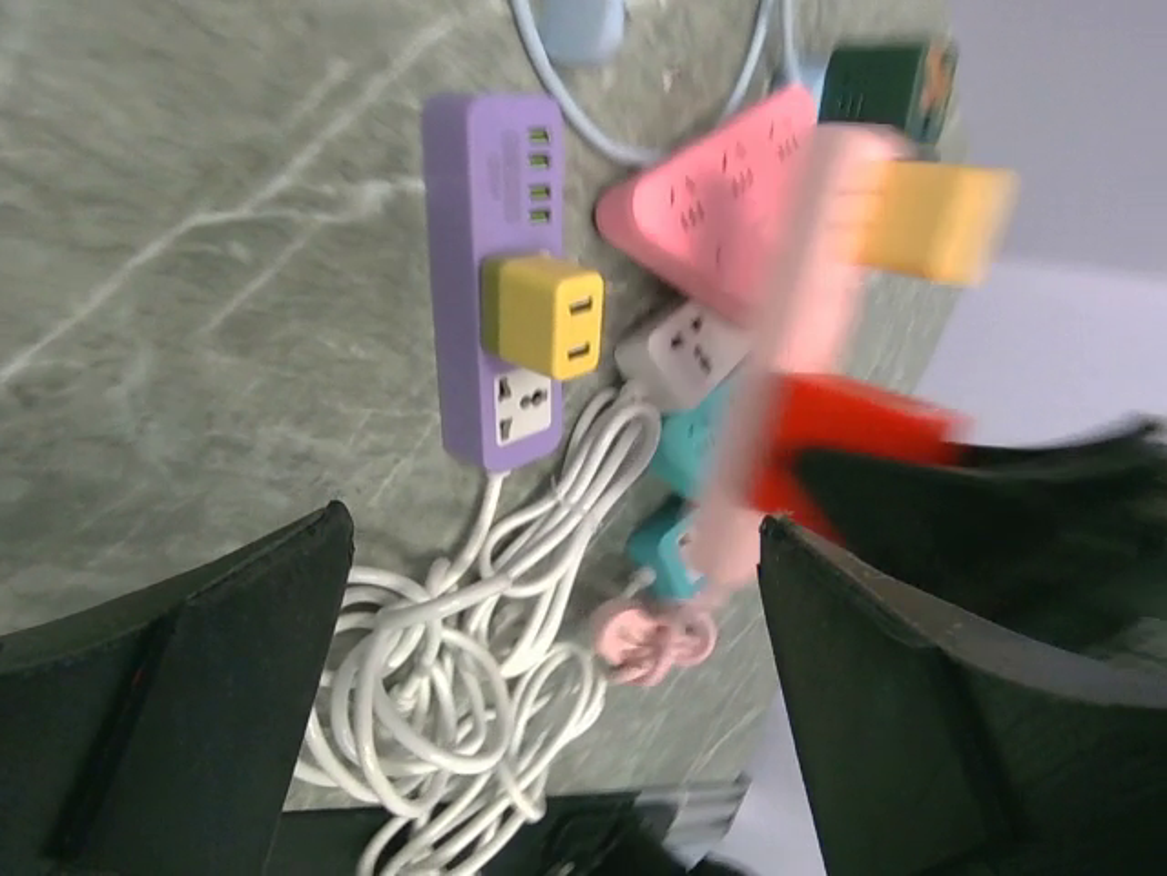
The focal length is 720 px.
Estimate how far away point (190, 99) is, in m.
0.220
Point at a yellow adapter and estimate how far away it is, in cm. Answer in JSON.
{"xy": [540, 300], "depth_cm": 26.1}
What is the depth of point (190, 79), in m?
0.219
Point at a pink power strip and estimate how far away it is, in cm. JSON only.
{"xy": [699, 219], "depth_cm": 35.6}
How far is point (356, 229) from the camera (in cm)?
27.3
